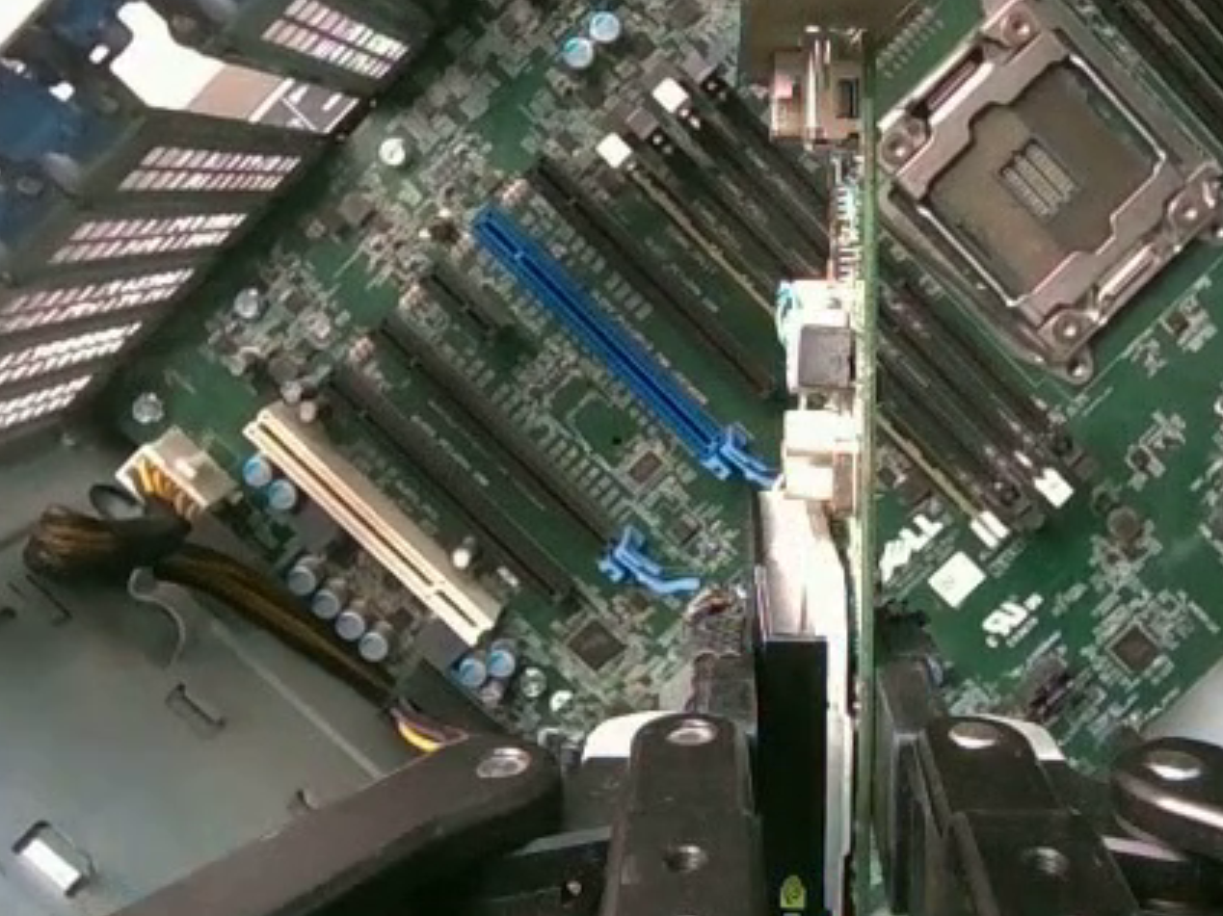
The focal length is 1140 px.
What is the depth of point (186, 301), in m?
0.313
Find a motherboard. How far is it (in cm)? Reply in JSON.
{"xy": [492, 356], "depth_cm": 31.7}
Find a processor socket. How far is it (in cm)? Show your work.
Pixel: (1045, 177)
Edges: (933, 76), (1152, 278)
Size in pixels = √((1152 - 933)² + (278 - 76)²) = 298 px
True size ≈ 8.3 cm
Depth = focal length × true size / size in pixels = 1140 × 8.3 / 298 = 31.8 cm
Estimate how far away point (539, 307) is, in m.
0.316
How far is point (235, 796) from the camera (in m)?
0.256
